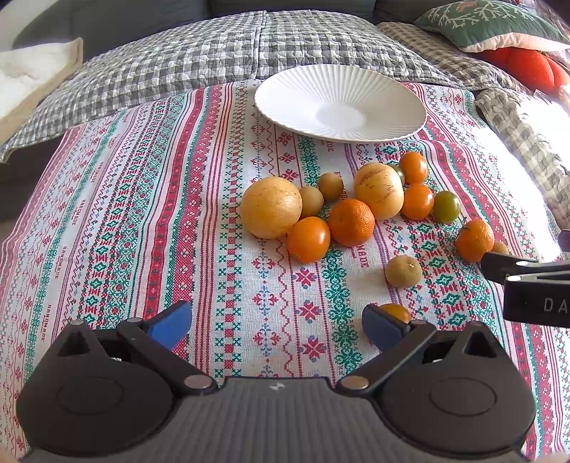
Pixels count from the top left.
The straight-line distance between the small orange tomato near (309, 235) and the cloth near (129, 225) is 7 inches.
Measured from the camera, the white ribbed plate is 13 inches away.
